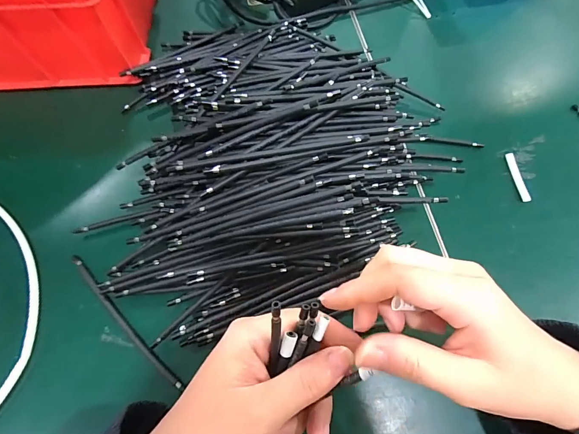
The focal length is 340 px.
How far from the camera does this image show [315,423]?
7.98 inches

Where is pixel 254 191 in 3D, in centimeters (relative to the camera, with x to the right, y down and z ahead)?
(-2.7, -2.2, 27.8)

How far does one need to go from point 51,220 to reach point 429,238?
0.371m

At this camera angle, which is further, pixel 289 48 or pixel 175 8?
pixel 175 8

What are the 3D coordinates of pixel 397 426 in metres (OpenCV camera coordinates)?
(0.088, 0.166, 0.278)

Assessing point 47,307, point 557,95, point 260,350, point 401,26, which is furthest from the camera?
point 401,26

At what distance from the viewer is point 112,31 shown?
34.9 centimetres

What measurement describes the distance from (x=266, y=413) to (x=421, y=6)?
50.6cm

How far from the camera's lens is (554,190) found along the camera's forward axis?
326 mm

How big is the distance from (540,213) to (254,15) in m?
0.423

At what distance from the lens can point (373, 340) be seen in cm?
17.1

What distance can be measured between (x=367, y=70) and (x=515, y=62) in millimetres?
212

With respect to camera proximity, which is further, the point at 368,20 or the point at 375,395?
the point at 368,20

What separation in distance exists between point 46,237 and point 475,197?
1.398ft

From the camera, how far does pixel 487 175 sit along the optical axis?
336 millimetres

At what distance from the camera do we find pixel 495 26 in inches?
16.28

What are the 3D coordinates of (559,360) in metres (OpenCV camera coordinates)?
(0.151, 0.079, 0.183)

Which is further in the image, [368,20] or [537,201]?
[368,20]

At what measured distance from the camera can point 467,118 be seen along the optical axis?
369mm

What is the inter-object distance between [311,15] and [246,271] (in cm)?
35.8

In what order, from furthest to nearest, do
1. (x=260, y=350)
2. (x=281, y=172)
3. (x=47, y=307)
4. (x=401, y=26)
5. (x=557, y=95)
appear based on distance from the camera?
(x=401, y=26) > (x=557, y=95) > (x=47, y=307) > (x=281, y=172) > (x=260, y=350)

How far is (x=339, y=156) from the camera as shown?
0.279 m

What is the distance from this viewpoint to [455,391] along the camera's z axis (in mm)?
165
